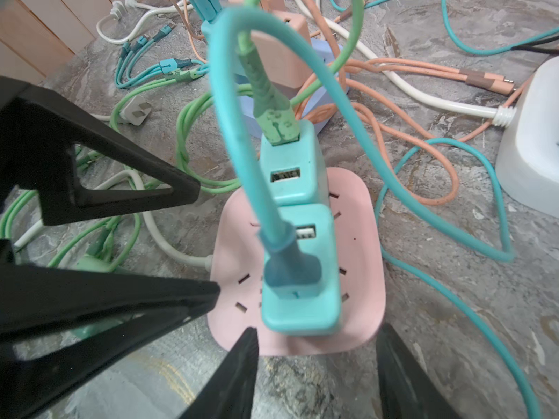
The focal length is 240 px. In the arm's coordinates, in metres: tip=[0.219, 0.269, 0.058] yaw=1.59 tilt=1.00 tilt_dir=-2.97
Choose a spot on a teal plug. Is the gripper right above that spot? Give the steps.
Teal plug: pixel (291, 162)
Going straight down, the gripper lands at: (308, 338)
Gap right in the image ≈ 0.001 m
Gap up in the image ≈ 0.060 m
Image right, in the arm's axes = (cos(yaw), sin(yaw)) = (cos(1.59), sin(1.59)) = (-0.019, 1.000)
Image up, in the arm's axes = (-sin(yaw), cos(yaw)) = (-1.000, -0.019)
Move = gap right × image right + gap up × image up = 0.001 × (-0.019, 1.000) + 0.060 × (-1.000, -0.019) = (-0.060, 0.000) m
Target = tip + move = (0.219, 0.269) + (-0.060, 0.000) = (0.159, 0.269) m
Distance to move = √((-0.060)² + 0.000²) = 0.060 m
Lined up (within 0.02 m)? 0.060 ≥ 0.02, so no
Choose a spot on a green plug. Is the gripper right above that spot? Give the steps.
Green plug: pixel (273, 111)
Going straight down, the gripper lands at: (308, 338)
Gap right in the image ≈ -0.002 m
Gap up in the image ≈ 0.070 m
Image right, in the arm's axes = (cos(yaw), sin(yaw)) = (cos(1.59), sin(1.59)) = (-0.019, 1.000)
Image up, in the arm's axes = (-sin(yaw), cos(yaw)) = (-1.000, -0.019)
Move = gap right × image right + gap up × image up = -0.002 × (-0.019, 1.000) + 0.070 × (-1.000, -0.019) = (-0.070, -0.003) m
Target = tip + move = (0.219, 0.269) + (-0.070, -0.003) = (0.149, 0.266) m
Distance to move = √((-0.070)² + (-0.003)²) = 0.070 m
Lined up (within 0.02 m)? 0.070 ≥ 0.02, so no
